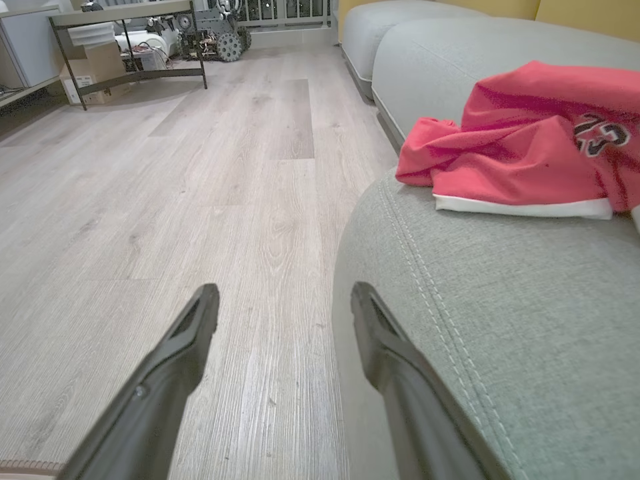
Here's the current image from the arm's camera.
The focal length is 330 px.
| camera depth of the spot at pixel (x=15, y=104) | 77.5 in |
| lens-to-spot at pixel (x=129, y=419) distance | 2.6 in |
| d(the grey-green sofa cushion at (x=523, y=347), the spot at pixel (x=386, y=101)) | 47.6 in |
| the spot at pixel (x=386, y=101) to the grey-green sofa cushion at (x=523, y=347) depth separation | 41.8 in |
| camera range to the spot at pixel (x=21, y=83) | 61.0 in |
